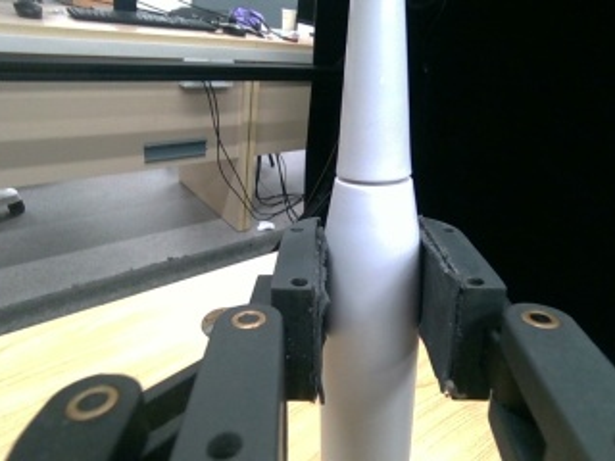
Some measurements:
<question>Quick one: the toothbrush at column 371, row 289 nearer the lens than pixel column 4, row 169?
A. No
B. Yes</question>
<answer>B. Yes</answer>
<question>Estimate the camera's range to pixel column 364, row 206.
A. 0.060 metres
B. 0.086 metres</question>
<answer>B. 0.086 metres</answer>
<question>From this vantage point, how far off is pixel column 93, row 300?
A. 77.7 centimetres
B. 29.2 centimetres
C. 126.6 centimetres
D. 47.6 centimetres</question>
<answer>C. 126.6 centimetres</answer>
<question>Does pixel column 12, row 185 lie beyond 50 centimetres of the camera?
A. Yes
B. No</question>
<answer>A. Yes</answer>
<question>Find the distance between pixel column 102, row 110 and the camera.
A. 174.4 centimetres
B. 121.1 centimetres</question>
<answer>B. 121.1 centimetres</answer>
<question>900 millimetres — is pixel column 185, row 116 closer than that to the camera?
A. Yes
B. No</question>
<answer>B. No</answer>
